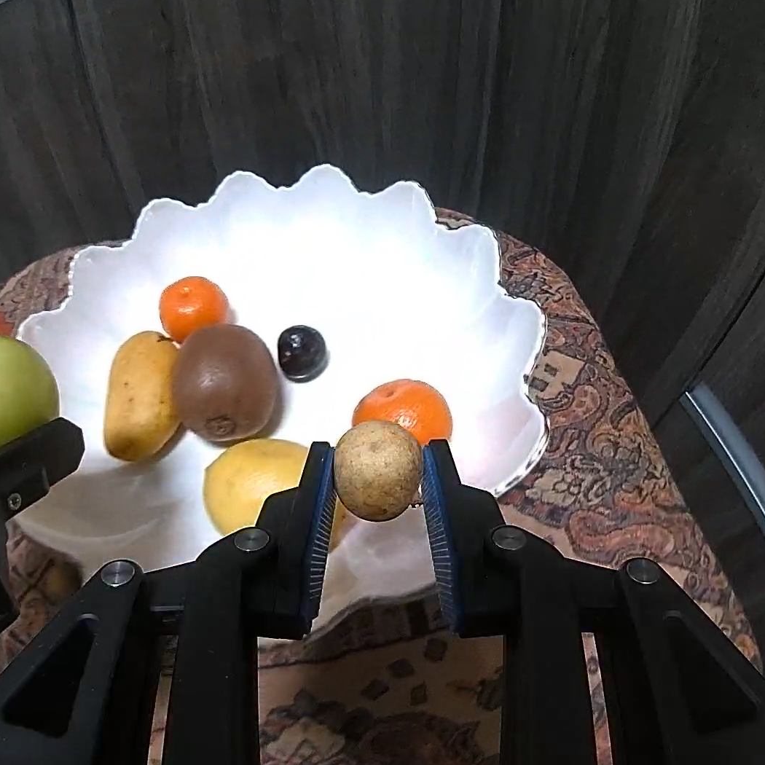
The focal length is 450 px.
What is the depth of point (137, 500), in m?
0.20
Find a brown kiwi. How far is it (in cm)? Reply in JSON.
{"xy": [226, 385], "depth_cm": 20.1}
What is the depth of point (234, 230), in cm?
29.6
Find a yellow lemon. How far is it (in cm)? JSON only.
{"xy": [247, 473], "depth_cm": 16.4}
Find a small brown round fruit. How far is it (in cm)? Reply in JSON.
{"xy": [377, 457], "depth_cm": 10.5}
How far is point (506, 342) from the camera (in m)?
0.21
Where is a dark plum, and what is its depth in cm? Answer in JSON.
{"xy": [299, 344], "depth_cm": 24.5}
